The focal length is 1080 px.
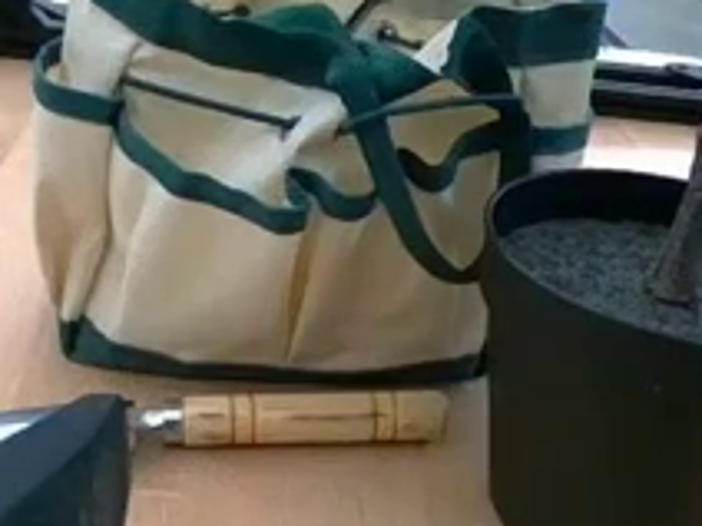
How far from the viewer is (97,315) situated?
38.5 cm

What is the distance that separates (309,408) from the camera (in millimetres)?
366

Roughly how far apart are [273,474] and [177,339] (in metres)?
0.06

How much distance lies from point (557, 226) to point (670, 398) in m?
0.09

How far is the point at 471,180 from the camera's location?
1.163 feet

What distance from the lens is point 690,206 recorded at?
0.31 meters

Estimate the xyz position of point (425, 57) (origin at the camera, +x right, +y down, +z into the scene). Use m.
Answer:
(0.024, -0.065, 0.338)

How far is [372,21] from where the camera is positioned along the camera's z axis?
0.41 metres

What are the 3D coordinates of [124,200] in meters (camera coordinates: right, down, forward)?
(-0.075, -0.021, 0.357)

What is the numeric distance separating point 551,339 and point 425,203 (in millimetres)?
75

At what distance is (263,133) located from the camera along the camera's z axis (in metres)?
0.34

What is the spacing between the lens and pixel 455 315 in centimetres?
37.5

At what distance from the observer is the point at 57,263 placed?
38.6 cm

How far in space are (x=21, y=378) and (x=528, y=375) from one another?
7.19 inches

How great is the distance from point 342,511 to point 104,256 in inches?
4.78

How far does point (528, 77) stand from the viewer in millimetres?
355

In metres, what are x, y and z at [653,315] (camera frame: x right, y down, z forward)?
(0.087, 0.015, 0.306)

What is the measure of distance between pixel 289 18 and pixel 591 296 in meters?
0.13
